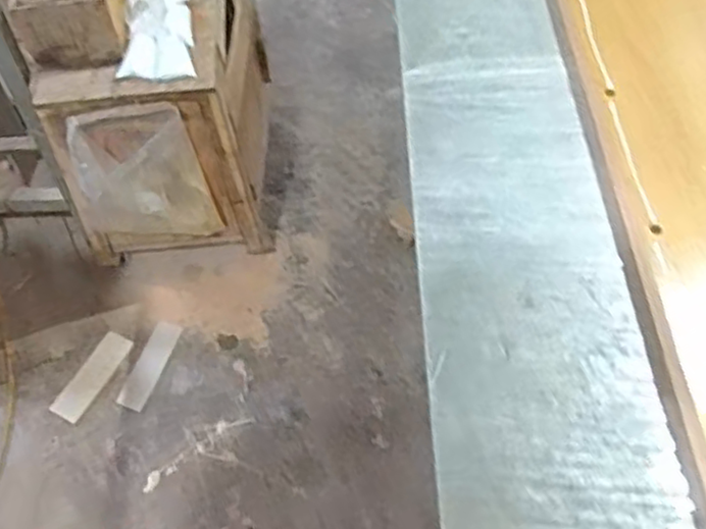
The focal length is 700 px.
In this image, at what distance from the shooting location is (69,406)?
4.815 ft

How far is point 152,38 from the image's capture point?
3.912ft

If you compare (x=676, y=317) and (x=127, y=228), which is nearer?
(x=676, y=317)

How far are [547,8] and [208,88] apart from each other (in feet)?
1.944

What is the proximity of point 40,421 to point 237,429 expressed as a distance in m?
0.425

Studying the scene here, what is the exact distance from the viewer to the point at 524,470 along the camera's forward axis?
0.621 m

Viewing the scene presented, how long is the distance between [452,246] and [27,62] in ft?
3.156

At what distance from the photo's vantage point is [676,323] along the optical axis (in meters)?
0.676

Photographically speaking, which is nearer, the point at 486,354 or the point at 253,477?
the point at 486,354

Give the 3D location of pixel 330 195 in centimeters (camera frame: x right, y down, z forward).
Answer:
(-6.2, -18.2, 182.6)

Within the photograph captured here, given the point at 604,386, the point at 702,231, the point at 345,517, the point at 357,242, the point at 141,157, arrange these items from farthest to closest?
the point at 357,242 → the point at 345,517 → the point at 141,157 → the point at 702,231 → the point at 604,386

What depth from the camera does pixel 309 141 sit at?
1.899 meters

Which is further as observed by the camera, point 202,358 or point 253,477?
point 202,358

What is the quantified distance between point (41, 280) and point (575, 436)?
1.434 m

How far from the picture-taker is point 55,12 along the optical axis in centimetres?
115.7

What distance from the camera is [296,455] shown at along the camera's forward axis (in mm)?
1428

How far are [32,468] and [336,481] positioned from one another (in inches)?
24.78

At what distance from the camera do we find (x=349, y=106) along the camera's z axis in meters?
1.924

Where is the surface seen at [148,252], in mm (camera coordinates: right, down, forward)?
(-499, -30, 1664)

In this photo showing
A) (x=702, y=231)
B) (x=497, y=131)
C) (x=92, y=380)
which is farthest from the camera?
(x=92, y=380)

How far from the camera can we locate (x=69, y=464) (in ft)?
4.622

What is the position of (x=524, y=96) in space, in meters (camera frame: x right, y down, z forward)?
(0.205, -0.203, 0.856)

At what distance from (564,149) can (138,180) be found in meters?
0.777
